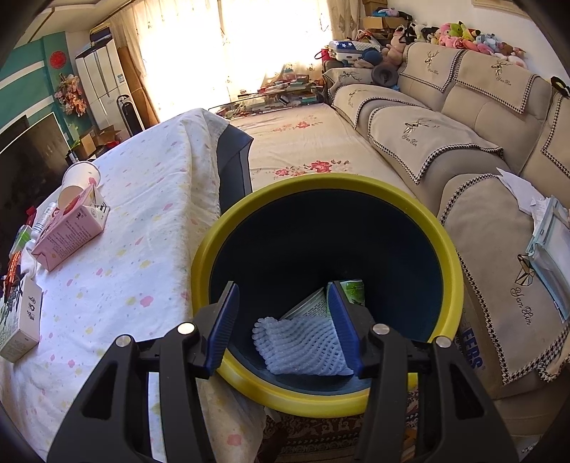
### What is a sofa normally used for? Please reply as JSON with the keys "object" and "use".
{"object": "sofa", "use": "sitting and resting"}

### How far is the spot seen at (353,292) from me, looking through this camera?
0.292 m

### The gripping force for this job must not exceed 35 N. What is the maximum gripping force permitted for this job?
35 N

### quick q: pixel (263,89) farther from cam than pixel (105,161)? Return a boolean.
true

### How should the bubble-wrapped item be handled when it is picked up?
Grip it gently and lift it slowly, as the wrapping may slip or protect something fragile.

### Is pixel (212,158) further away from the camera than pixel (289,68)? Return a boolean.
false

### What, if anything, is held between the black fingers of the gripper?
Nothing is being held.

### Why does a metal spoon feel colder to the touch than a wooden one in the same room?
Metal conducts heat away from the skin faster than wood does.

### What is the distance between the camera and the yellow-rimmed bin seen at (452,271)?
0.137 m

